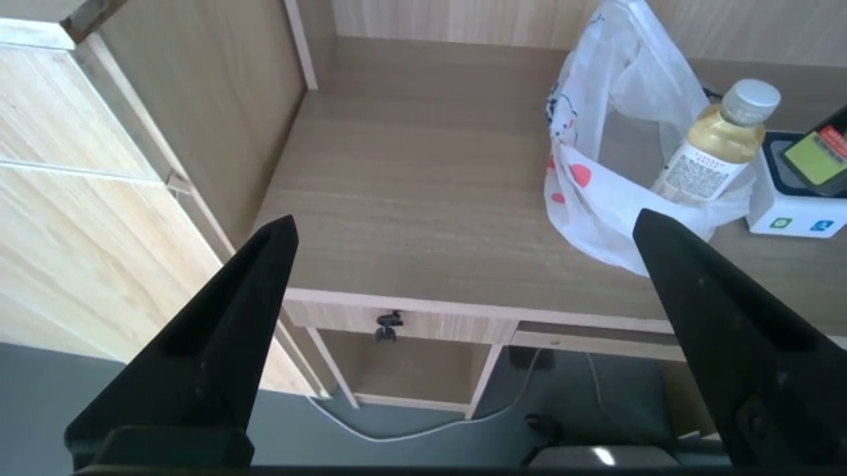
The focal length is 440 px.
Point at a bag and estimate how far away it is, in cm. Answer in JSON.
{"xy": [627, 101], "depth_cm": 59.4}
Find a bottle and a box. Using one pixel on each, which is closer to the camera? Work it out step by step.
Bottle: pixel (719, 150), depth ≈ 40.0 cm
Box: pixel (792, 212), depth ≈ 47.2 cm
Compare the depths: 40.0 < 47.2
Answer: bottle
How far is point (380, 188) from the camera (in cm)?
53.1
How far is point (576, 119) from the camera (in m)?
0.50
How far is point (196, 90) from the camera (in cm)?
40.4
